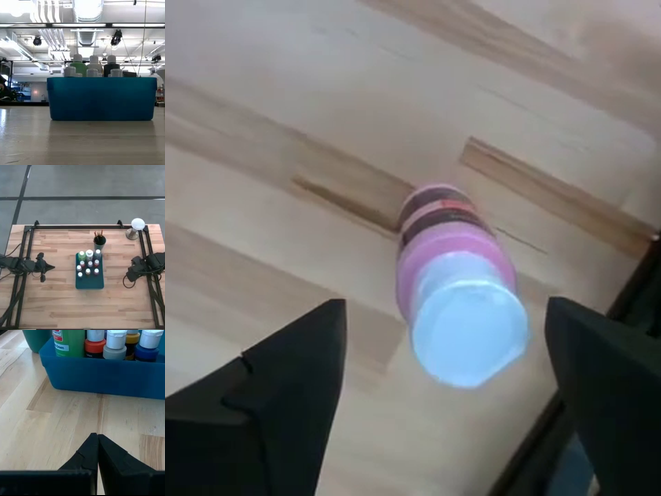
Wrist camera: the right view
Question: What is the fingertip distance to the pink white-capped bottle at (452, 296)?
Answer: 15 mm

